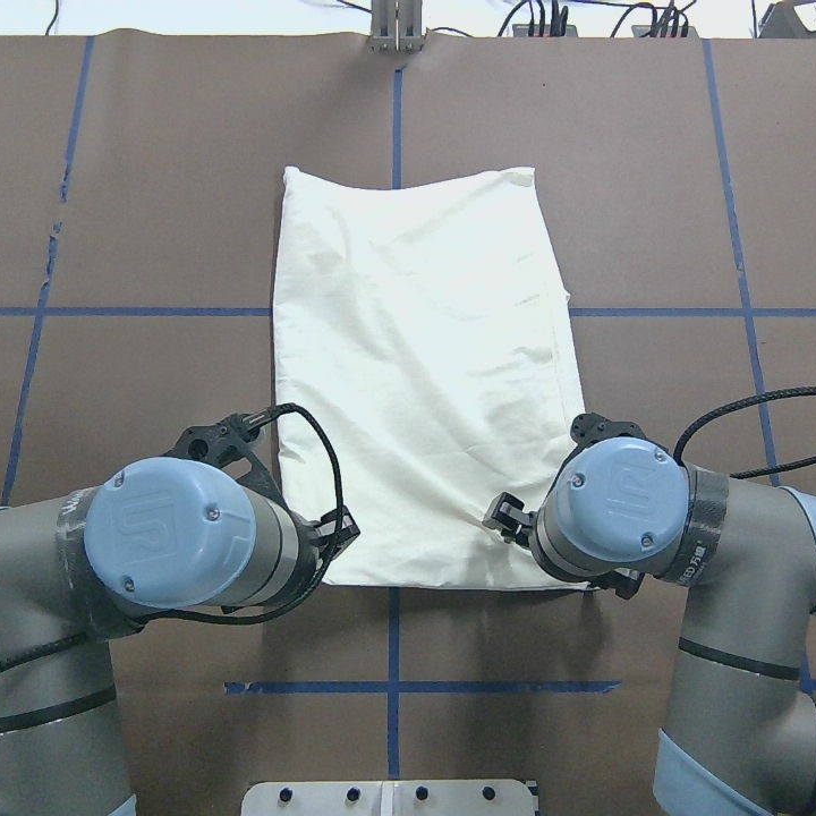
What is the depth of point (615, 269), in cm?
92.7
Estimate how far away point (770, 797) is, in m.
0.481
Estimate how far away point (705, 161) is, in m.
0.979
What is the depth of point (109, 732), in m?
0.438
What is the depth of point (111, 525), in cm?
40.0
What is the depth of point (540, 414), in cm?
84.8
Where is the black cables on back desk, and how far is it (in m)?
(541, 14), 1.138 m
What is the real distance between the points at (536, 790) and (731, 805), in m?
0.281
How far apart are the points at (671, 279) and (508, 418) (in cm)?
26.6
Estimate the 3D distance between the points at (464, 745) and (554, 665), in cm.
11.4
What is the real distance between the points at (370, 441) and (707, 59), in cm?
68.2
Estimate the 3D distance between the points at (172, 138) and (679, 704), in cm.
84.6
